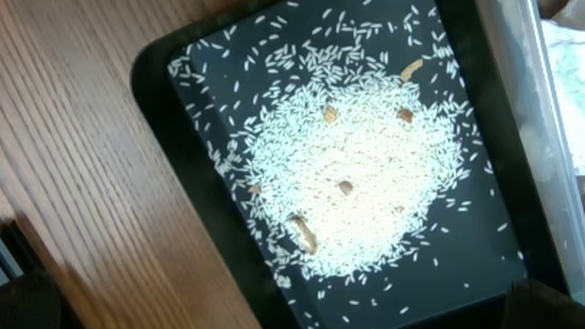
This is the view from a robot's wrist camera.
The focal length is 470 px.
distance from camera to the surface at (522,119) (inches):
10.6
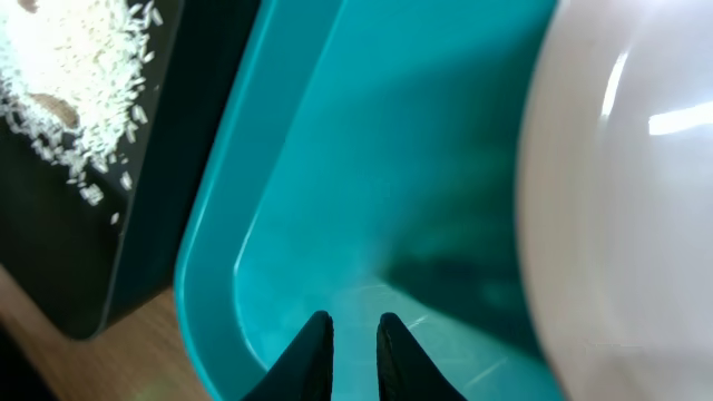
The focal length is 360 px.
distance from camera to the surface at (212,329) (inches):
5.6
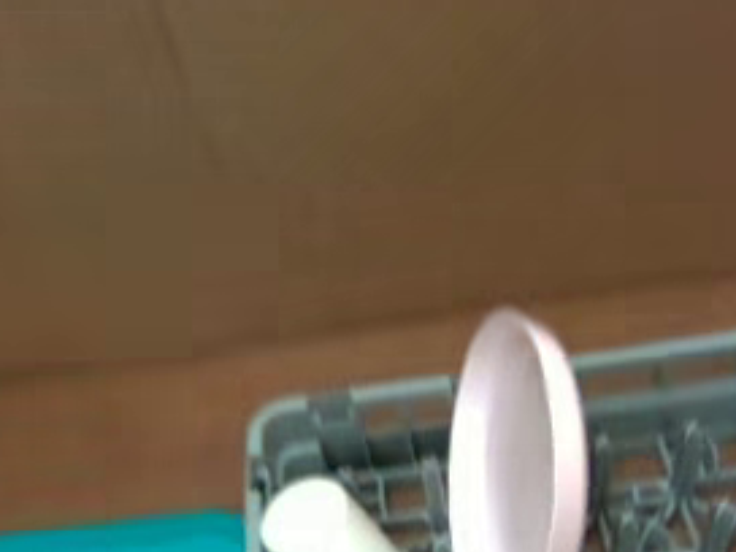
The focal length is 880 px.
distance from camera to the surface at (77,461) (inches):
28.0
